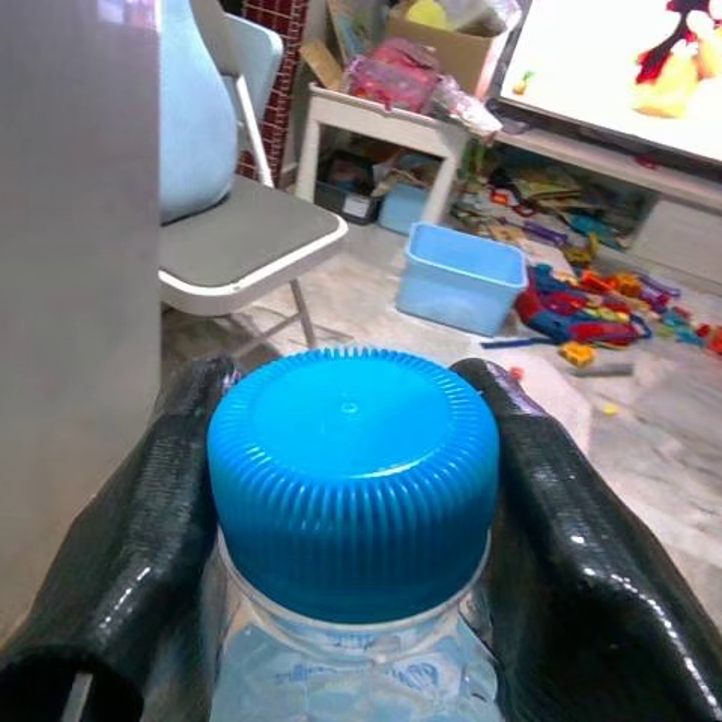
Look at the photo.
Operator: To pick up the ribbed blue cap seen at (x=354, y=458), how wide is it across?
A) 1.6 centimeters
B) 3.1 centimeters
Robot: B
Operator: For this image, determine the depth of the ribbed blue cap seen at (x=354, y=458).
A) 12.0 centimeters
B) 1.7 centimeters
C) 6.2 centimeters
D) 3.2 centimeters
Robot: C
